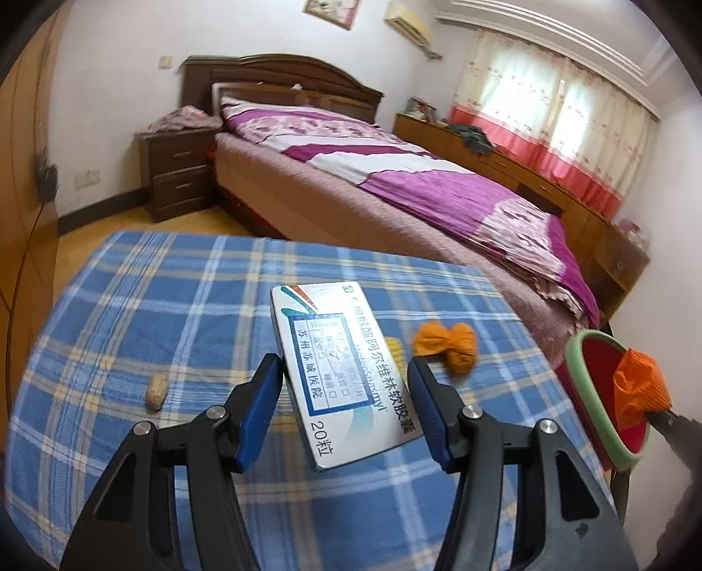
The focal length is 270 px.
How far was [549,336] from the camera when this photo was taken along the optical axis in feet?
1.886

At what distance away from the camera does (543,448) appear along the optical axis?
2.07 inches

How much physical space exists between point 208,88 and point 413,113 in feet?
8.471

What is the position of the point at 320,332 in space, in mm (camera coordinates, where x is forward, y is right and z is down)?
(121, -13, 19)

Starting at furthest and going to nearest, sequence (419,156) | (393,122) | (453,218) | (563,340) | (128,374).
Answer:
1. (393,122)
2. (419,156)
3. (453,218)
4. (563,340)
5. (128,374)

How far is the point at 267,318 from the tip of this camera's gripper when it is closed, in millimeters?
120

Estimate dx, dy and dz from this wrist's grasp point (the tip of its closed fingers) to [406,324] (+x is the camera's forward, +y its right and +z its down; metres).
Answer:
(0.135, 0.059, -0.001)

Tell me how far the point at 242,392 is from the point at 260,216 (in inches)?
49.09

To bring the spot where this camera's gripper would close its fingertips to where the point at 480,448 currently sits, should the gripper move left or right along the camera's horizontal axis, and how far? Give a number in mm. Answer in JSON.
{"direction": "right", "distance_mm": 37}

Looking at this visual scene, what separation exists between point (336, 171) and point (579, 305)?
936 millimetres

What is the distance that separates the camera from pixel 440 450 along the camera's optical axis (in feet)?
0.229

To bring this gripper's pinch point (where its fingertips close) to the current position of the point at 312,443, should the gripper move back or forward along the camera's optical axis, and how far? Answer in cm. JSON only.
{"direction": "back", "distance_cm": 4.3}

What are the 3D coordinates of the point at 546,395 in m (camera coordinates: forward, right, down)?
(0.226, 0.224, 0.119)

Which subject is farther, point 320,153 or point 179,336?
point 320,153

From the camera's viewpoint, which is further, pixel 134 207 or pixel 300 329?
pixel 134 207

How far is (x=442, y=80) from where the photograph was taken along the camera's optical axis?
2.589 metres

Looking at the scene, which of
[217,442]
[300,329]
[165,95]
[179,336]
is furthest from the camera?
[165,95]

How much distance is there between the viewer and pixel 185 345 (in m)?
0.181

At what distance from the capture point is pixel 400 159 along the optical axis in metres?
1.392

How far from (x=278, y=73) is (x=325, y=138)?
80.9 centimetres

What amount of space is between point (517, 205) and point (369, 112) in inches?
74.62

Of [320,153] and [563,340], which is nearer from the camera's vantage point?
[563,340]

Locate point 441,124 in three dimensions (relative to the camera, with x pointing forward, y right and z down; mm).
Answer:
(2760, 1162, -2074)

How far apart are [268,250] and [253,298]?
0.270ft

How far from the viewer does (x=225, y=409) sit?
75 mm

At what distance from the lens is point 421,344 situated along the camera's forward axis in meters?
0.237

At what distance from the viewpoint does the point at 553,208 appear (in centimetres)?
216.2
